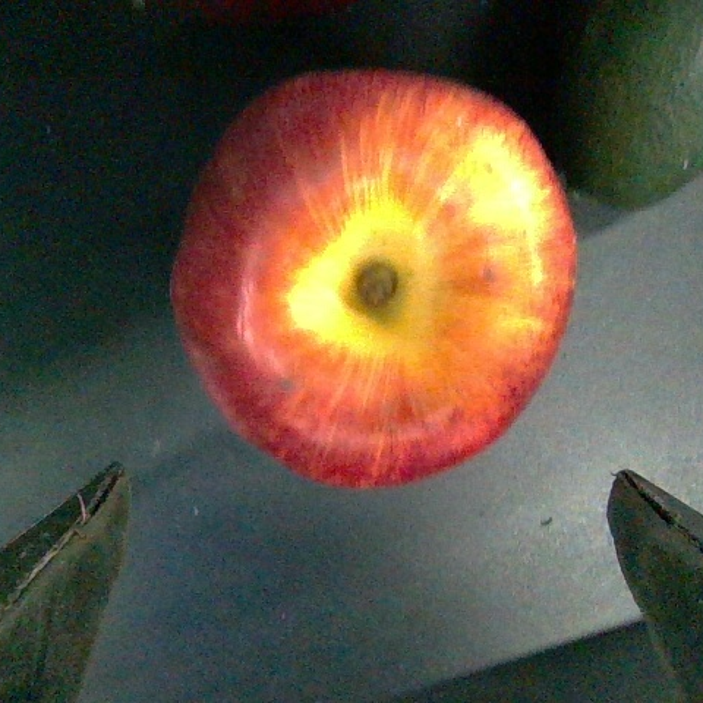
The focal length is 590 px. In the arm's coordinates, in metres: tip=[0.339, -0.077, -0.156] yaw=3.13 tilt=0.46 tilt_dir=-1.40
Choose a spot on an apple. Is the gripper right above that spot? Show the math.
Apple: at (375, 277)
Spot straight below the gripper: (367, 489)
Gap right in the image ≈ 0.001 m
Gap up in the image ≈ 0.036 m
Image right, in the arm's axes = (cos(yaw), sin(yaw)) = (cos(3.13), sin(3.13)) = (-1.000, 0.012)
Image up, in the arm's axes = (-sin(yaw), cos(yaw)) = (-0.012, -1.000)
Move = gap right * image right + gap up * image up = 0.001 * (-1.000, 0.012) + 0.036 * (-0.012, -1.000) = (-0.001, -0.036) m
New position = tip + move = (0.339, -0.077) + (-0.001, -0.036) = (0.338, -0.113) m
Distance to move = sqrt((-0.001)^2 + (-0.036)^2) = 0.036 m
Lined up (within 0.02 m)? 0.036 >= 0.02, so no
